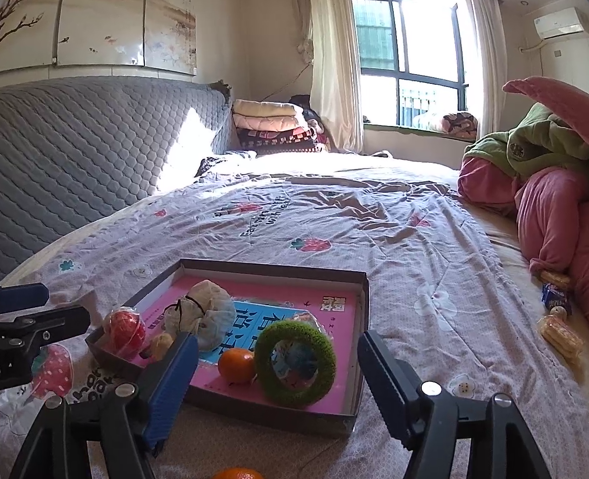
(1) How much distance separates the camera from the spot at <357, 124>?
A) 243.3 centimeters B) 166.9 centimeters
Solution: A)
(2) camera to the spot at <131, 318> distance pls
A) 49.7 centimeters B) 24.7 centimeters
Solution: B)
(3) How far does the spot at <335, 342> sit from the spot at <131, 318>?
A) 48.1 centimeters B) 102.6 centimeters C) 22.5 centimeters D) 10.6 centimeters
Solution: C)
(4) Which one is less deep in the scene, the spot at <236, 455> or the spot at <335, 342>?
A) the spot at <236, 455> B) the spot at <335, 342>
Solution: A)
